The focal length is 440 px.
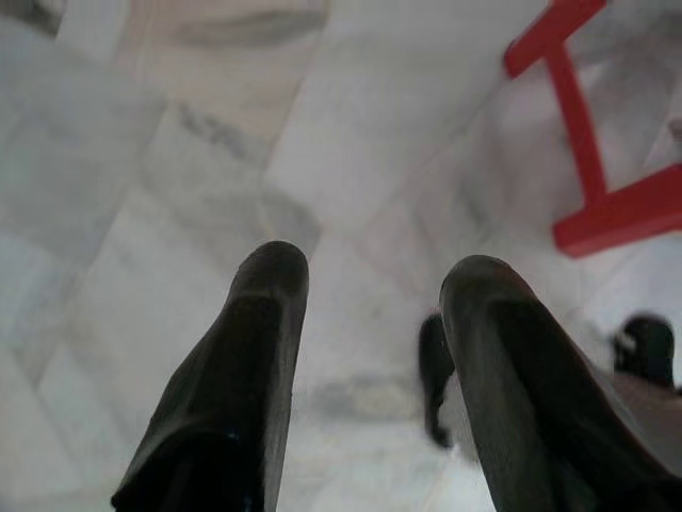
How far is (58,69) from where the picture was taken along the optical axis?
81.7cm

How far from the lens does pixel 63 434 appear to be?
0.718m

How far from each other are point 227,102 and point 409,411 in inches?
22.19

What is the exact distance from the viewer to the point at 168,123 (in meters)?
0.721

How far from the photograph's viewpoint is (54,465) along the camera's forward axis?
720 mm

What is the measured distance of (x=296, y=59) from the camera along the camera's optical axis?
69.8cm

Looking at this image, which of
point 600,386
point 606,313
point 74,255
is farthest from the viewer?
point 74,255

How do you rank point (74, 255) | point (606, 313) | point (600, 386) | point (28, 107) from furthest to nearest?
point (28, 107)
point (74, 255)
point (606, 313)
point (600, 386)

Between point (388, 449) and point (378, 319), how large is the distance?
19.8 centimetres

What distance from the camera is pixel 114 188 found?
733 millimetres

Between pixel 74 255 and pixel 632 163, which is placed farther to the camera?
pixel 74 255

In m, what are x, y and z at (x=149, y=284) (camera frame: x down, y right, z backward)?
(0.044, -0.309, -0.707)

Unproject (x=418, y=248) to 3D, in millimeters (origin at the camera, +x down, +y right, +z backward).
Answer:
(-14, 119, -667)

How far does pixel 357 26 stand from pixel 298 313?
71.1 centimetres

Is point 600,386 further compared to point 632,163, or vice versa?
point 632,163

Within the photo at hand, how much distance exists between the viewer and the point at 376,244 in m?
0.672

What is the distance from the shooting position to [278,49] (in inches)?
27.60

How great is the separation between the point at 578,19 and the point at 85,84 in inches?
31.28

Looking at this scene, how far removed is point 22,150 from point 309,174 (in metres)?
0.557

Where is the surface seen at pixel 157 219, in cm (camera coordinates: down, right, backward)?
(-6.2, -29.9, -71.1)

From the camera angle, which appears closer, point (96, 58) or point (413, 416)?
point (413, 416)

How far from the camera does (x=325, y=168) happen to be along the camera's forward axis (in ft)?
2.246

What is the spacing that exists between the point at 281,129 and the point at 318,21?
18.5 centimetres
